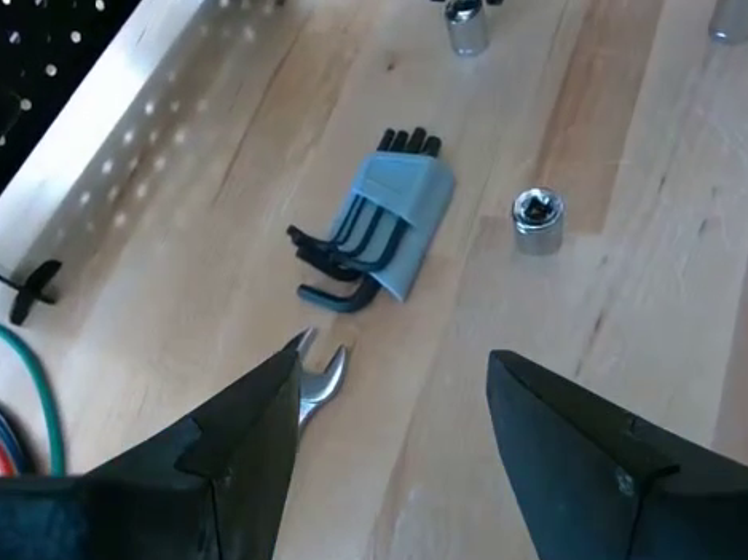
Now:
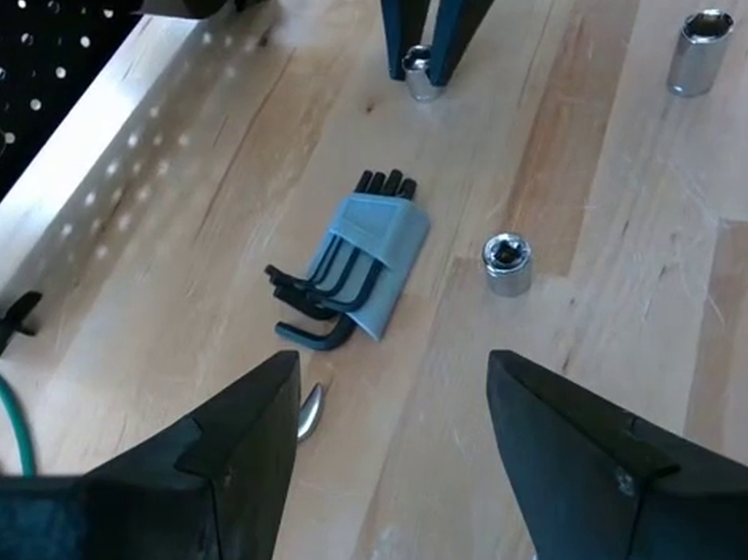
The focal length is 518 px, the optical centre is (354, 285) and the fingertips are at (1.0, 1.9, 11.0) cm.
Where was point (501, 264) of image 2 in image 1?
[531, 220]
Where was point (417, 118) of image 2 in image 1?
[441, 75]
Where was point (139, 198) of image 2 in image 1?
[156, 165]
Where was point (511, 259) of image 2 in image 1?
[542, 215]
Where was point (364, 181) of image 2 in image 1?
[386, 139]
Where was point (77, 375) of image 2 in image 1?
[99, 343]
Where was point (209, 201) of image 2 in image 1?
[227, 166]
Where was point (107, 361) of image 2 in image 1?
[128, 328]
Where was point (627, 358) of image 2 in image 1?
[664, 317]
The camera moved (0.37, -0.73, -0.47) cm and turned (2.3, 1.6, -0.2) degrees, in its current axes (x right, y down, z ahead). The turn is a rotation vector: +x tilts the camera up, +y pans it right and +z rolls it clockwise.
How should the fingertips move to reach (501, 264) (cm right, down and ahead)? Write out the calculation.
Same point in image 1: (531, 220)
Lens distortion: small
With the camera's turn undone = (531, 220) rotated by (-2.3, -1.6, 0.2) degrees = (514, 242)
Disparity in y = 242 - 264 = -22 px
Pixels from centre = 242 - 285 = -43 px
Depth = (focal length * move down - pixels from centre * move ahead) / disparity = (518 * (-0.73) - (-43) * (-0.47)) / (-22) = (-378.14 - 20.21) / (-22) = -398.35 / (-22) = 18.1 cm
Right of the camera = (x - centre x) * depth / focal length = (501 - 354) * 18.1 / 518 = 5.1 cm
Down from the camera = (y - centre y) * depth / focal length = (264 - 285) * 18.1 / 518 = -0.7 cm
Offset = (right, down, depth) - fingertips = (5.1, -0.7, 18.1) - (1.0, 1.9, 11.0) = (4.1, -2.6, 7.1) cm
Between the fingers? no
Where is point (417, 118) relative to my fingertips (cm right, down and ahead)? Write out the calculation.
Same point in image 1: (441, 75)
Lens distortion: small
With the camera's turn undone = (441, 75) rotated by (-2.3, -1.6, 0.2) degrees = (426, 100)
Disparity in y = 100 - 118 = -18 px
Pixels from centre = 100 - 285 = -185 px
Depth = (focal length * move down - pixels from centre * move ahead) / disparity = (518 * (-0.73) - (-185) * (-0.47)) / (-18) = (-378.14 - 86.95) / (-18) = -465.09 / (-18) = 25.8 cm
Right of the camera = (x - centre x) * depth / focal length = (417 - 354) * 25.8 / 518 = 3.1 cm
Down from the camera = (y - centre y) * depth / focal length = (118 - 285) * 25.8 / 518 = -8.3 cm
Offset = (right, down, depth) - fingertips = (3.1, -8.3, 25.8) - (1.0, 1.9, 11.0) = (2.1, -10.2, 14.8) cm
Between the fingers? no
